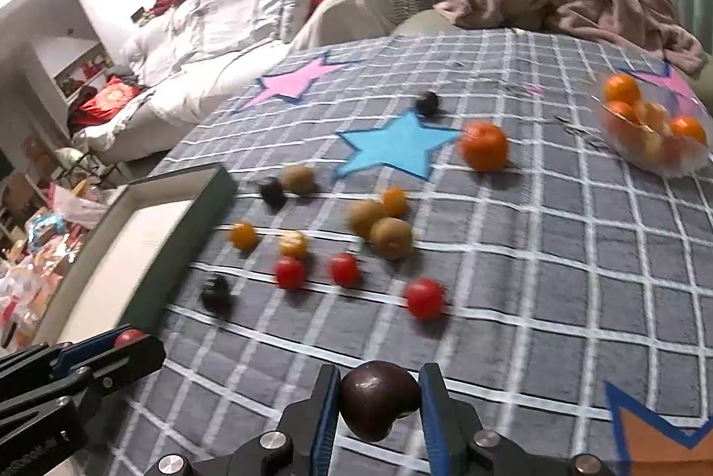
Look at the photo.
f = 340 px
Input: In a depth image where larger numbers mean farther from the camera, which would have the smaller value, the blue star or the dark purple fruit near column 378, row 399?
Output: the dark purple fruit
Input: In a camera coordinate system whose z axis points into the scene, would the dark purple fruit near column 378, row 399 sit at a higher z than the blue star?
Output: no
Input: Which side of the image centre is crowded by the big orange near column 484, row 145, right or left?
Output: right
Input: Would a line sliding down from the top of the photo reach the blue star before the dark purple fruit near column 378, row 399?
Output: yes
